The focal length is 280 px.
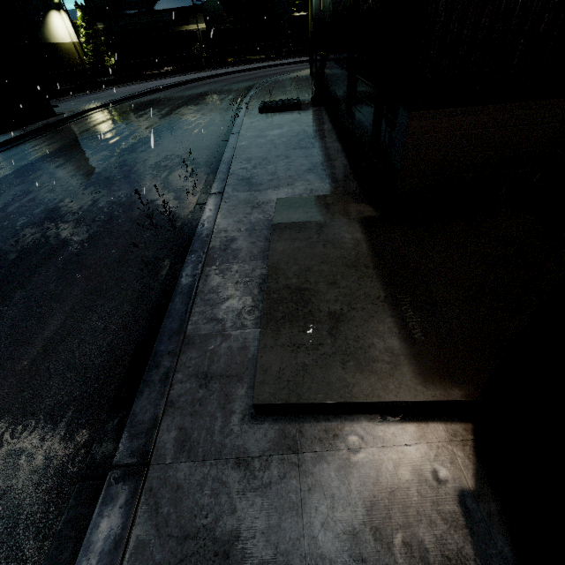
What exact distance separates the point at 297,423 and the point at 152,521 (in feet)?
4.22

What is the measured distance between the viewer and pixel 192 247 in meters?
4.86

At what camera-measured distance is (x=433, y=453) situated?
2.27 metres

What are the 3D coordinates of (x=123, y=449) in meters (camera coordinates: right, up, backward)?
(-1.39, -1.46, -2.47)

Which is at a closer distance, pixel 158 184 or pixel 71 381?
pixel 71 381

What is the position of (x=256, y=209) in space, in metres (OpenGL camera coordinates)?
(-0.53, 1.49, -5.79)

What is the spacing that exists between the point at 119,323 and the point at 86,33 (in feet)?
210

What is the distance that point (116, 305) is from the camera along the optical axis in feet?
14.2

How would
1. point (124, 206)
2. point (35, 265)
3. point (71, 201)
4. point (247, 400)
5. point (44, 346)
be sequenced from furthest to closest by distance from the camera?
point (71, 201) → point (124, 206) → point (35, 265) → point (44, 346) → point (247, 400)

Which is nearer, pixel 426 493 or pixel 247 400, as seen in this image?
pixel 426 493

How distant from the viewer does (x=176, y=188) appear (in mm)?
7770

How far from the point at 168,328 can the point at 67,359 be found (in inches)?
56.0

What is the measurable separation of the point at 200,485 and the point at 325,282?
2.40 m

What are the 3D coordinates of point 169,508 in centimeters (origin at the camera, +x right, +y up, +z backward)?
(-85, -172, -214)

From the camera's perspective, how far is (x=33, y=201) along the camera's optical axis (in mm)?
7953

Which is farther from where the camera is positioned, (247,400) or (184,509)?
(247,400)

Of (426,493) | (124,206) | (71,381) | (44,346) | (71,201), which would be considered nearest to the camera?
(426,493)

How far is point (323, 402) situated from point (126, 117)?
20.9 metres

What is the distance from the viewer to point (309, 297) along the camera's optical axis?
339 cm

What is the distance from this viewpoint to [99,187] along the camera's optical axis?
8.35 meters

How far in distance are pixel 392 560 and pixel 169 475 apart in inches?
67.6

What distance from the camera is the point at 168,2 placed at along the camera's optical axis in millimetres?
49656

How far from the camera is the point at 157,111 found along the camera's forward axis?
58.7 ft
